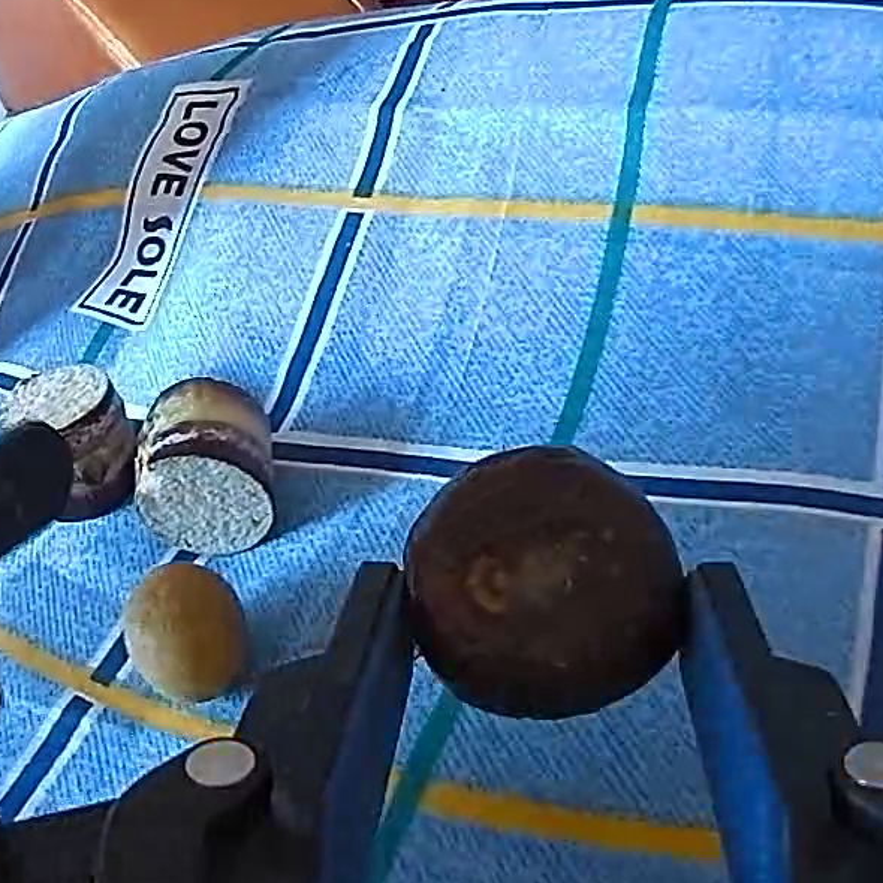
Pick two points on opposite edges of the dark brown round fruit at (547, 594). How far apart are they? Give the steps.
Real size: about 3.6 cm
Endpoints: (511, 450), (577, 715)
Size in pixels = sqrt((577 - 511)^2 + (715 - 450)^2) = 273 px
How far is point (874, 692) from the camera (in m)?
0.151
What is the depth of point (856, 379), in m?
0.211
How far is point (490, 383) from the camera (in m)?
0.231
